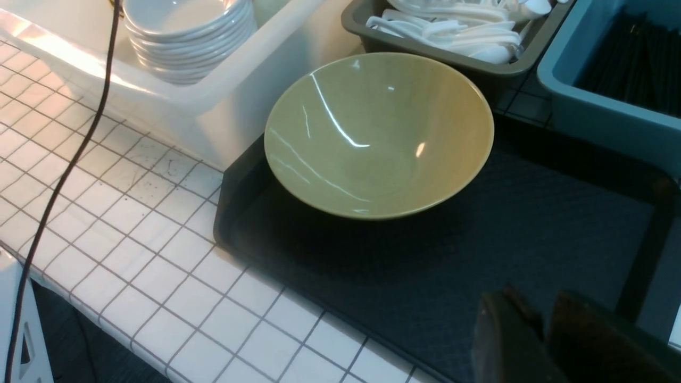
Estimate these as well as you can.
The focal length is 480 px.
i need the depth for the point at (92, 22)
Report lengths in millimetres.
720 mm
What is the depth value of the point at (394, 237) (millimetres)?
497 mm
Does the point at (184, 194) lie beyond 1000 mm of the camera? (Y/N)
N
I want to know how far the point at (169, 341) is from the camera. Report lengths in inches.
18.0 in
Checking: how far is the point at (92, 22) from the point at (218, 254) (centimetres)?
45.5 cm
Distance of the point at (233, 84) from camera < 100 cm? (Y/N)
Y
